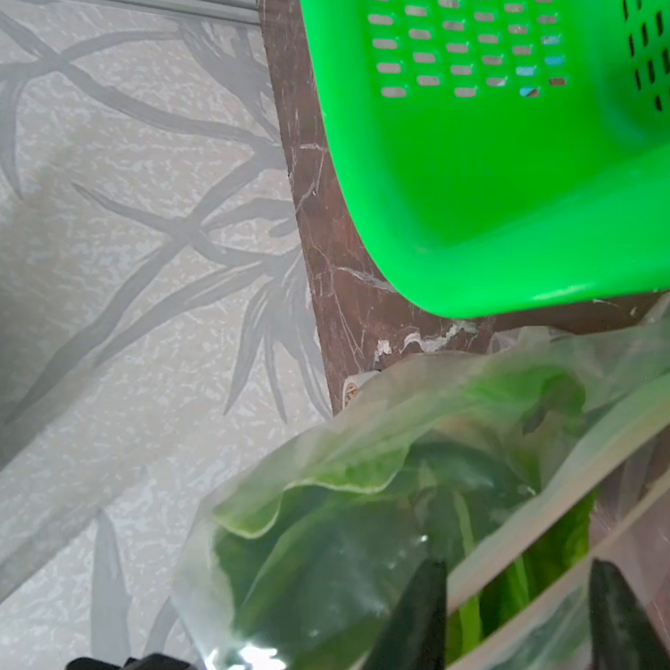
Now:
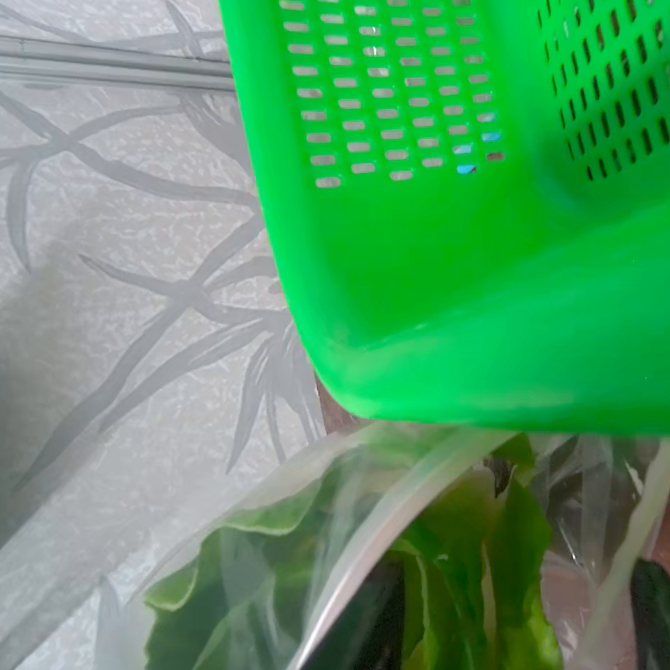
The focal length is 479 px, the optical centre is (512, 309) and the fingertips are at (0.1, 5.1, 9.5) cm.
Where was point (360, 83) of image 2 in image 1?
out of view
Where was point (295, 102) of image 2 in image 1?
[361, 2]
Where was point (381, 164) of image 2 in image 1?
[446, 78]
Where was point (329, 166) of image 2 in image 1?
[395, 75]
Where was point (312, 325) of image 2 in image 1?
[384, 228]
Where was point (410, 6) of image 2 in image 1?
out of view
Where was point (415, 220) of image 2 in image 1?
[478, 139]
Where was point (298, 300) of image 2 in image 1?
[364, 205]
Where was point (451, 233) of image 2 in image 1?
[513, 153]
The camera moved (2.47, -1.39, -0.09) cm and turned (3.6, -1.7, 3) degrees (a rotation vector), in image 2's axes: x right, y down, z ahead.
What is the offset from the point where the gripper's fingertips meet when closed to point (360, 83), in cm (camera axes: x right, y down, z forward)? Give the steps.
Match in image 1: out of view, so can't triangulate
Depth ~ 16.6 cm
Right of the camera ~ -5.3 cm
Down from the camera ~ -7.3 cm
From the fingertips = (right, down, depth) - fingertips = (-5.3, -7.3, 16.6) - (0.1, 5.1, 9.5) = (-5.4, -12.4, 7.1) cm
Would the fingertips close on that exact spot? no
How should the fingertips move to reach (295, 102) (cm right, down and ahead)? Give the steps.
Match in image 1: (361, 2)
Lens distortion: small
With the camera's turn undone = (361, 2) rotated by (-3.6, 1.7, -3) degrees = (367, 53)
Disparity in x = 367 - 295 = 72 px
Pixels from centre = 367 - 512 = -145 px
Depth = (focal length * move right - pixels from centre * move ahead) / disparity = (479 * 2.47 - (-145) * (-0.09)) / 72 = (1183.13 - 13.05) / 72 = 1170.08 / 72 = 16.3 cm
Right of the camera ~ -7.3 cm
Down from the camera ~ -6.5 cm
From the fingertips = (right, down, depth) - fingertips = (-7.3, -6.5, 16.3) - (0.1, 5.1, 9.5) = (-7.4, -11.6, 6.8) cm
Would the fingertips close on that exact spot? no
